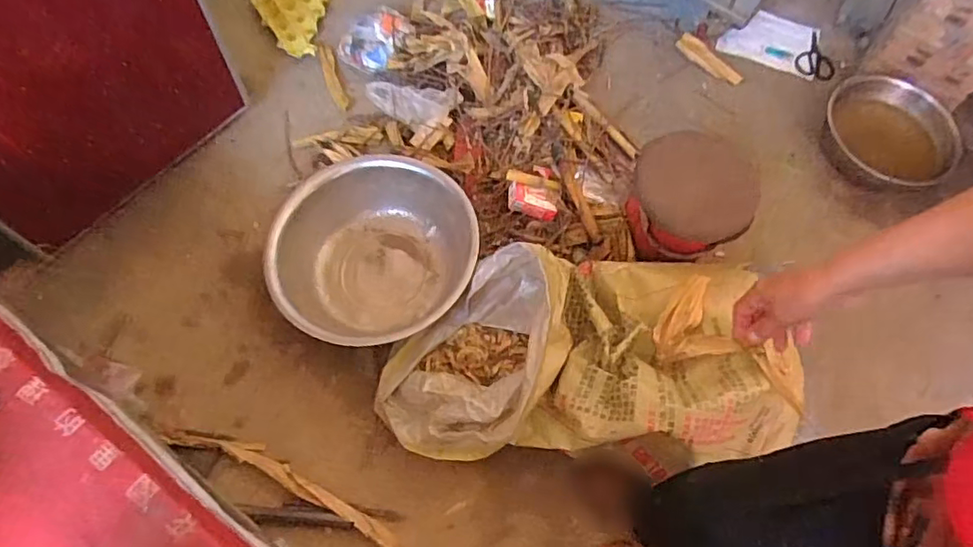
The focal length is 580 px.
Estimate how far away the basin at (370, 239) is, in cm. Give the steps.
Edges: (263, 252), (479, 252)
Real size ≈ 43.7 cm
Size in pixels = 479 − 263 = 216 px
Distance from the camera = focal length × real size / size in pixels = 580 × 43.7 / 216 = 117.3 cm
